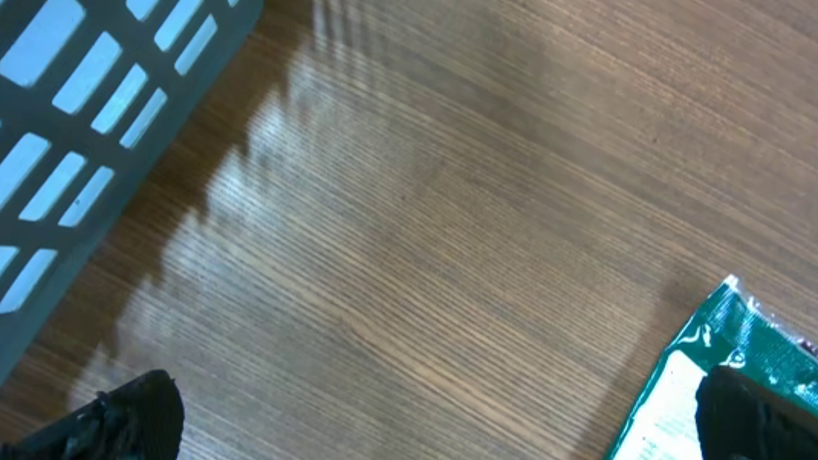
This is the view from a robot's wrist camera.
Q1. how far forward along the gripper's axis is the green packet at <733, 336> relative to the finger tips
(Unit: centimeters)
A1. 12.8 cm

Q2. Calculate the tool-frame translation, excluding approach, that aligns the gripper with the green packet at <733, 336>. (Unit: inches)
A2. 5.8 in to the right; 3.5 in down

